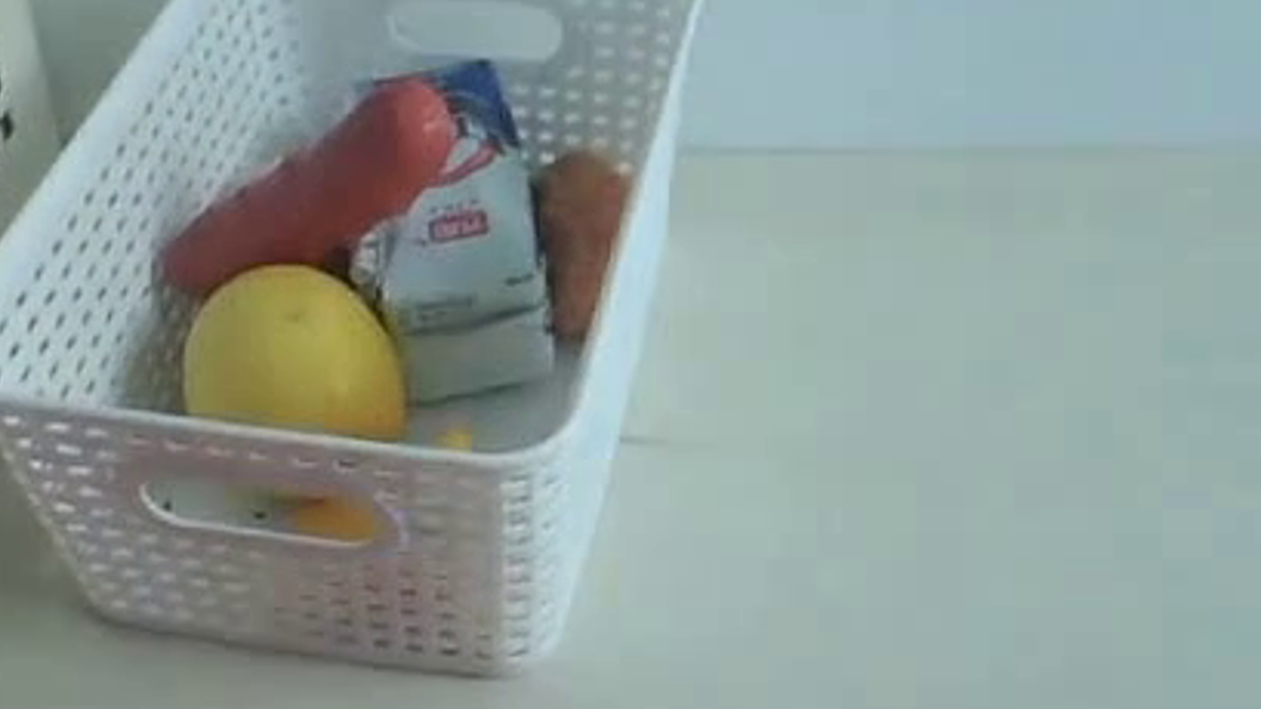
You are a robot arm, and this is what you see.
Question: How wide does the hand have to open to take the red sausage? I need it in centimetres. Number only.
Answer: 2.7

Question: what is distance of the lemon @ column 288, row 346 to the camera
I need it in centimetres. Number only.
Answer: 38.3

Question: What's the depth to the red sausage? I need it in centimetres. Number only.
Answer: 40.0

Question: Quick one: depth of the white basket @ column 60, row 337? I need it in centimetres. Number only.
Answer: 37.8

